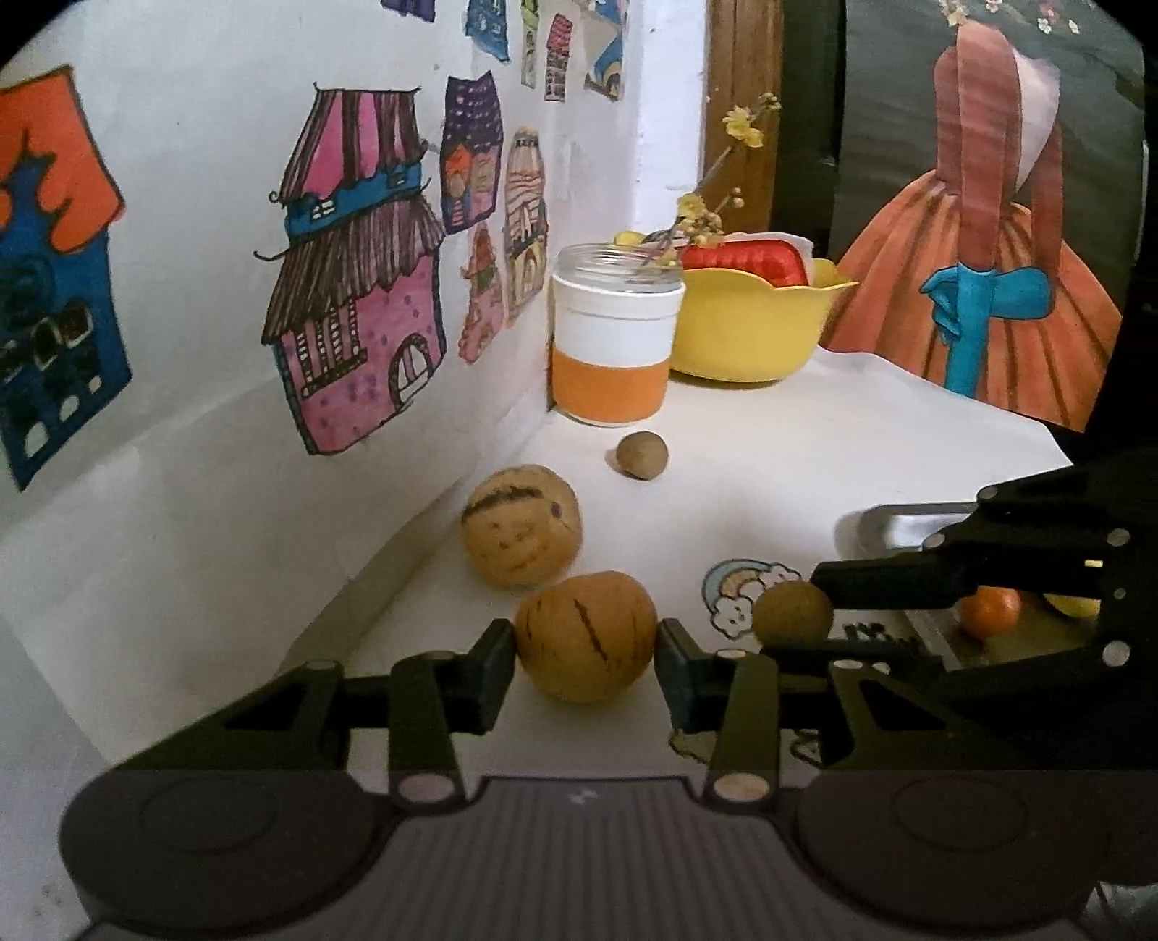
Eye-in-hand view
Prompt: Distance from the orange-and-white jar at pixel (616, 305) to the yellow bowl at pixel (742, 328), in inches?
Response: about 4.5 in

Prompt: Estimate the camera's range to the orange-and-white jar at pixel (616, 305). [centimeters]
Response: about 29.7 cm

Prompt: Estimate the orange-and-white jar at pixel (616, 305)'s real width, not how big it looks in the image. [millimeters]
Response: about 75 mm

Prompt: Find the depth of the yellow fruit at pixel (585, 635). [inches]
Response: about 5.7 in

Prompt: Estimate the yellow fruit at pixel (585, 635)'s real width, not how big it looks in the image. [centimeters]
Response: about 4.1 cm

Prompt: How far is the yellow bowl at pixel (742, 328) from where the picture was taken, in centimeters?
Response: about 35.9 cm

